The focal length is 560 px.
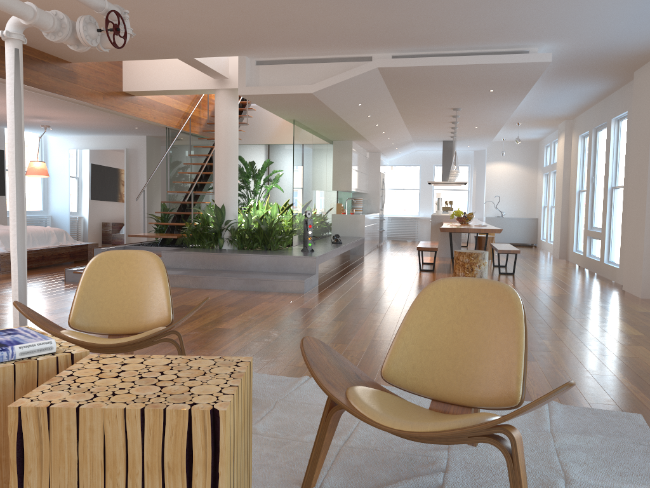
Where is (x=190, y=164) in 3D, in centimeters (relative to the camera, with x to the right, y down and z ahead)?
(-235, -138, 986)

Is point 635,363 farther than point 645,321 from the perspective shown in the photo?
No

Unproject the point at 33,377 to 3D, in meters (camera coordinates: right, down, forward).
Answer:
(-0.93, 0.43, 1.80)

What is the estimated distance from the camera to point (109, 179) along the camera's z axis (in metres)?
11.6

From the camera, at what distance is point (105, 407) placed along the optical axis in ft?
4.62

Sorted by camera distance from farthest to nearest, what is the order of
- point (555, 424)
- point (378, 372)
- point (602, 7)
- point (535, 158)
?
point (535, 158), point (602, 7), point (378, 372), point (555, 424)

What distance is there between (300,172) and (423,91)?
236 cm

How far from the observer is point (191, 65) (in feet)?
22.8

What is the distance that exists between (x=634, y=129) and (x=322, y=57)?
3.91m

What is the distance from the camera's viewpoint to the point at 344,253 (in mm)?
10656

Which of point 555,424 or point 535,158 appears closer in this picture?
point 555,424

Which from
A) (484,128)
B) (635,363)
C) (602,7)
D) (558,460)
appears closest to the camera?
(558,460)

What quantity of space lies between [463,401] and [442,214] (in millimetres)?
10065

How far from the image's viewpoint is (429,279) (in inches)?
306

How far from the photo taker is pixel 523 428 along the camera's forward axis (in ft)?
8.52

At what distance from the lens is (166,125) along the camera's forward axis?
9317mm

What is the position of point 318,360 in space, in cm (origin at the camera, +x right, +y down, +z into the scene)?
(-2, 42, 203)

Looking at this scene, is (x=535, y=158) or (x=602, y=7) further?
(x=535, y=158)

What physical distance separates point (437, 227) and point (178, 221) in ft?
16.6

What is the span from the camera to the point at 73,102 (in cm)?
732

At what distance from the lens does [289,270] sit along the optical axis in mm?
7064

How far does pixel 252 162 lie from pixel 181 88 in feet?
12.0

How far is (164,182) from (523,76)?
8750 millimetres
